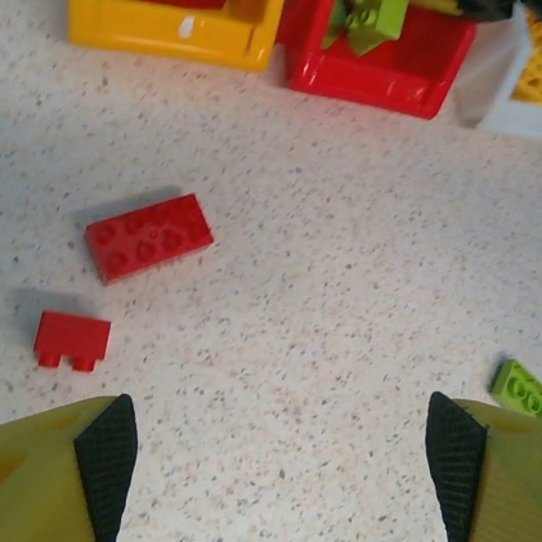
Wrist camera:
If objects were handed over in order from the top of the image to the bottom, which of the smaller red brick at (x=72, y=339) or the larger red brick at (x=148, y=237) would be handed over last?
A: the smaller red brick B: the larger red brick

A

Which direction of camera yaw, right or left, would bring the flat green brick at (x=529, y=390) closer to the middle of the image?
A: left B: right

B

Splitting the picture with one vertical line so the flat green brick at (x=529, y=390) and the larger red brick at (x=148, y=237) land on different sides, which side gets the larger red brick at (x=148, y=237): right or left?
A: right B: left

B

